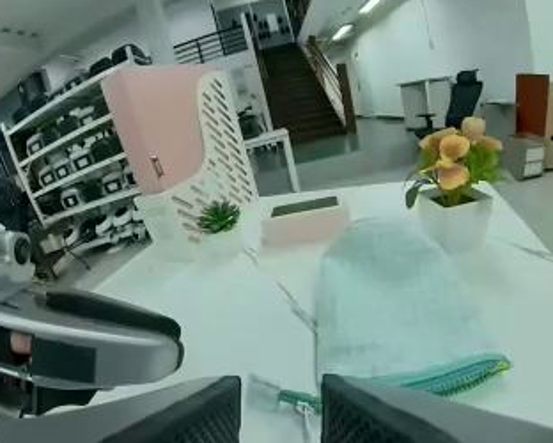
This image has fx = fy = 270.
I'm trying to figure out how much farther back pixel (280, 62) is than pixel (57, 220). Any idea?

1.89 meters

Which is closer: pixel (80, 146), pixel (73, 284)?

Pixel (73, 284)

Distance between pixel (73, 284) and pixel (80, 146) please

1.65 meters

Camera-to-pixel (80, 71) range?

2.37 meters

